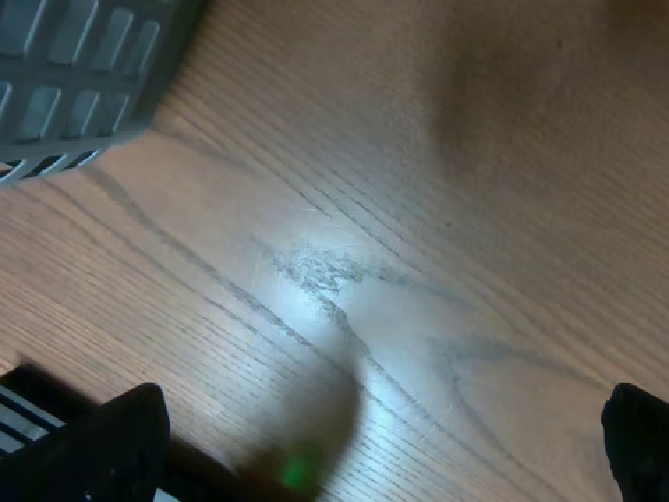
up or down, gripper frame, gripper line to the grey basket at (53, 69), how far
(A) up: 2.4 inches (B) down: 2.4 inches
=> A
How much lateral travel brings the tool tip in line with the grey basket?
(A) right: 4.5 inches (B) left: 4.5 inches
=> B
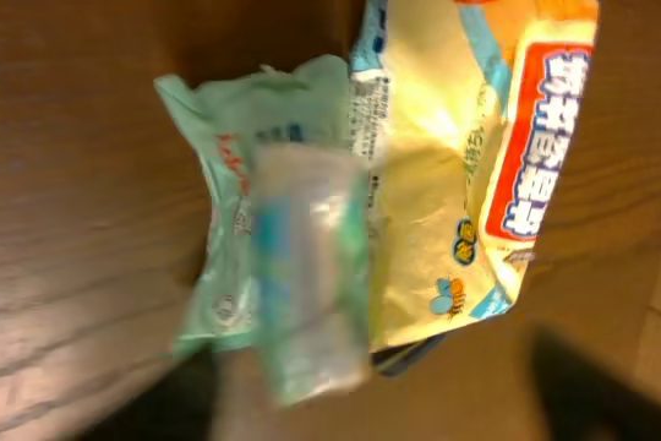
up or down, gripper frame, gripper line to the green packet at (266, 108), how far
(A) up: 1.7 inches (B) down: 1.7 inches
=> A
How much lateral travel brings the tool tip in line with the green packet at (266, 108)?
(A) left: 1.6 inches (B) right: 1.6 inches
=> A
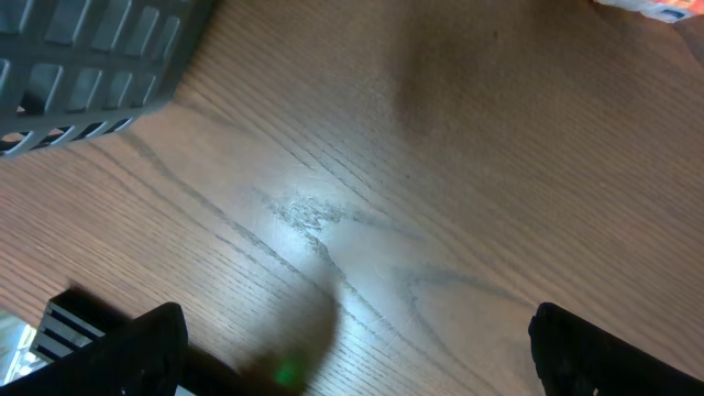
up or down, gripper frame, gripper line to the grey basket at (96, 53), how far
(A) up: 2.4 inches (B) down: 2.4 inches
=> A
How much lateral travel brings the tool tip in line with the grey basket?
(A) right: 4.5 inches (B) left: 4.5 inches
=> B
